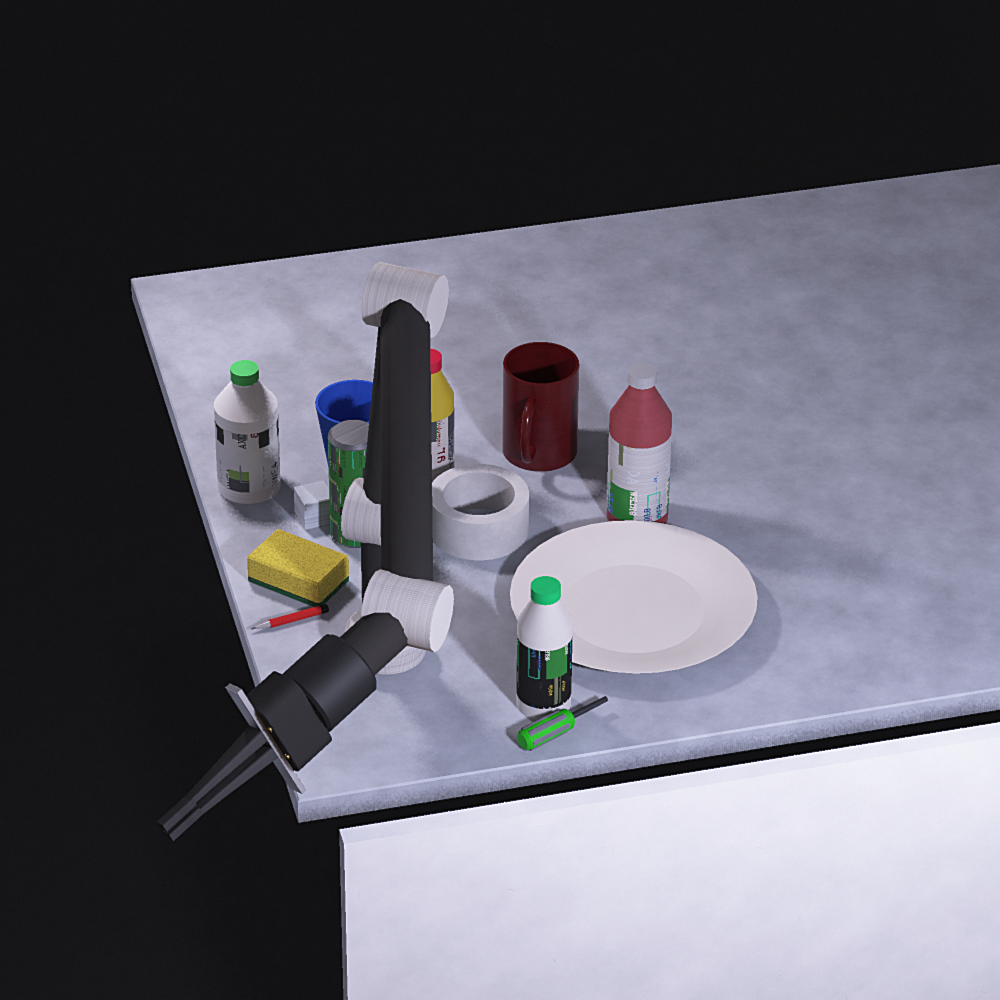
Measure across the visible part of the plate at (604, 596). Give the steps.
True size ≈ 25.3 cm
Opposite edges: (510, 596), (756, 596)
Size in the image = 756 - 510 = 246 px
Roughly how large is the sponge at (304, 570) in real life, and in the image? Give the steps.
True size ≈ 10.0 cm
Opposite edges: (253, 551), (343, 585)
Size in the image = √((343 - 253)² + (585 - 551)²) = 96 px
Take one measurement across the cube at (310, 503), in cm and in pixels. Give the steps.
True size ≈ 4.8 cm
Opposite edges: (310, 483), (312, 528)
Size in the image = √((312 - 310)² + (528 - 483)²) = 45 px
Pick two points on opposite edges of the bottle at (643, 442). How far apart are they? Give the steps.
True size ≈ 6.4 cm
Opposite edges: (609, 442), (670, 443)
Size in the image = √((670 - 609)² + (443 - 442)²) = 61 px
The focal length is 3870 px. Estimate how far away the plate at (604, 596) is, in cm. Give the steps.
Depth = focal length × true size / size in the image = 3870 × 25.3 / 246 = 398.0 cm
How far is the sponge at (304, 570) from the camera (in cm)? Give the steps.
Depth = focal length × true size / size in the image = 3870 × 10.0 / 96 = 403.1 cm
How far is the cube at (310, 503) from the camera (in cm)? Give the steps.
Depth = focal length × true size / size in the image = 3870 × 4.8 / 45 = 412.8 cm
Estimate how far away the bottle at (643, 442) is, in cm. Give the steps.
Depth = focal length × true size / size in the image = 3870 × 6.4 / 61 = 406.0 cm
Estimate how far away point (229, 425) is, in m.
4.084
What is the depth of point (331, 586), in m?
4.002
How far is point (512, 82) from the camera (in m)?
6.528
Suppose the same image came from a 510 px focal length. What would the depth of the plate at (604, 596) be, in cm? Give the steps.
Depth = focal length × true size / size in the image = 510 × 25.3 / 246 = 52.5 cm
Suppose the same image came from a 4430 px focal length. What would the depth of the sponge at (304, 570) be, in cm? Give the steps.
Depth = focal length × true size / size in the image = 4430 × 10.0 / 96 = 461.5 cm
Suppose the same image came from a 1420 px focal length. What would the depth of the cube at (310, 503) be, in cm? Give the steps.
Depth = focal length × true size / size in the image = 1420 × 4.8 / 45 = 151.5 cm
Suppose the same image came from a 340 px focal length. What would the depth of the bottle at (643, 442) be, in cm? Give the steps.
Depth = focal length × true size / size in the image = 340 × 6.4 / 61 = 35.7 cm
